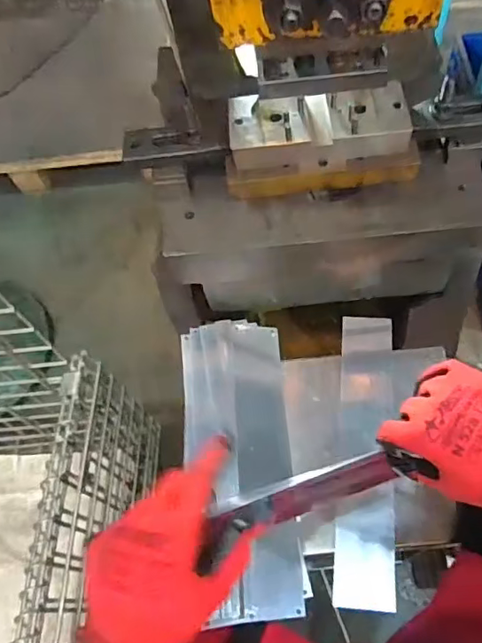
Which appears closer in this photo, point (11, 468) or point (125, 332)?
point (11, 468)

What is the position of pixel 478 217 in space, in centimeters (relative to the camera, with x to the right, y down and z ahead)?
(24.5, -10.6, 52.1)

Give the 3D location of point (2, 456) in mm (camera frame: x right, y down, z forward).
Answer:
(-460, 264, 1070)

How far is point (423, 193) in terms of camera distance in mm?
561

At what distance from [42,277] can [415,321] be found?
1043 mm

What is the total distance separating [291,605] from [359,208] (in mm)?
415

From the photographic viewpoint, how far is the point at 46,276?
1461mm

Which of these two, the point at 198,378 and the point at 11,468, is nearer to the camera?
the point at 198,378

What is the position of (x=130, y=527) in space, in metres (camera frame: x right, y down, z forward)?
(-0.066, 0.126, 0.327)

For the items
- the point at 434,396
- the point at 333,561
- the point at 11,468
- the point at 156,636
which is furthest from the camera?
the point at 11,468

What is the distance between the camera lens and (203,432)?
0.605 meters

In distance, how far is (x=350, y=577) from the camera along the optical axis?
52.8cm

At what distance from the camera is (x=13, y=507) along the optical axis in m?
1.030

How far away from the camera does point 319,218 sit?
56.3cm

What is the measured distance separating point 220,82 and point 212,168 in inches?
4.68

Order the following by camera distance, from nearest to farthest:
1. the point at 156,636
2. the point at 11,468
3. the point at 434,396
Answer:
the point at 156,636, the point at 434,396, the point at 11,468

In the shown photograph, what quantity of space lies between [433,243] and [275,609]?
1.396 ft

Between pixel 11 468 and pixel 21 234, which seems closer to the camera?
pixel 11 468

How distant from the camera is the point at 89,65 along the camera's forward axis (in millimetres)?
1411

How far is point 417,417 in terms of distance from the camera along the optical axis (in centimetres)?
34.3

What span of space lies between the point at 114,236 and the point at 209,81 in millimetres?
908

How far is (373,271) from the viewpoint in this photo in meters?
0.634

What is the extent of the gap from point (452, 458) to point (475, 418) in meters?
0.029
